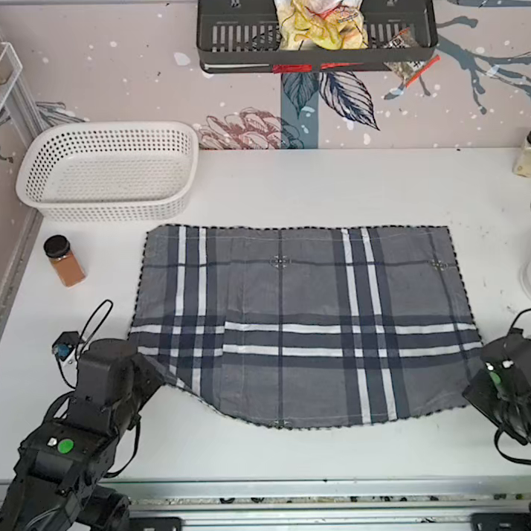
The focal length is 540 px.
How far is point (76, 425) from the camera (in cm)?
61.2
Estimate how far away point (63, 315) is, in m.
0.991
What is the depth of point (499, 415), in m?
0.696
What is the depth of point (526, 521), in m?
0.753
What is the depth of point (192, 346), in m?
0.944
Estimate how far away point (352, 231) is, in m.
1.102
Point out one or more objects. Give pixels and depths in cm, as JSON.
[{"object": "white plastic basket", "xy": [73, 171], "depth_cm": 122.1}]
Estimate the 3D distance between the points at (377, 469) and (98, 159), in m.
0.857
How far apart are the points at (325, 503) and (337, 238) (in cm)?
47.6
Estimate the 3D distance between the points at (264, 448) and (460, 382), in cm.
33.9
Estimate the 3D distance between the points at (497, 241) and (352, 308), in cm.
34.5
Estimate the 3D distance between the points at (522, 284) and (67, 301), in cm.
85.1
